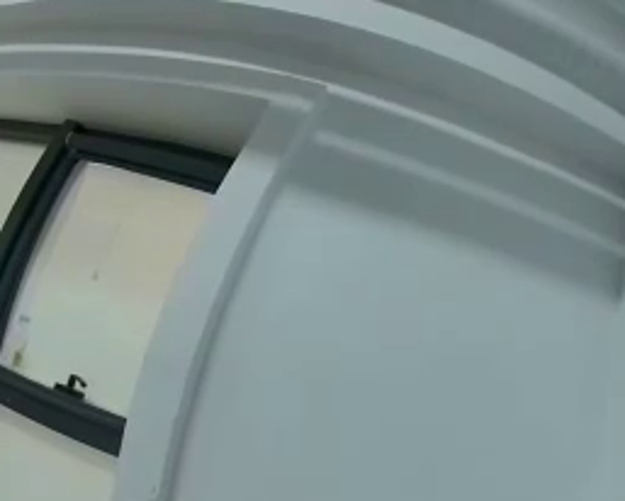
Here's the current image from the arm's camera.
Looking through the camera, the spot at column 412, row 52 is about 39.5 inches away.
The estimated distance from the spot at column 412, row 52 to the spot at column 344, row 256 is 23.6 inches.
The distance from the spot at column 545, row 378 to the spot at column 302, row 395 is 21.6 inches.
Between the spot at column 521, row 368 and the spot at column 577, row 130, the distance is 29.1 inches.
The distance from the camera to the spot at column 545, row 378 is 26.8 inches.
The range offset of the spot at column 310, row 149 beyond the spot at column 521, row 368 is 12.1 inches.
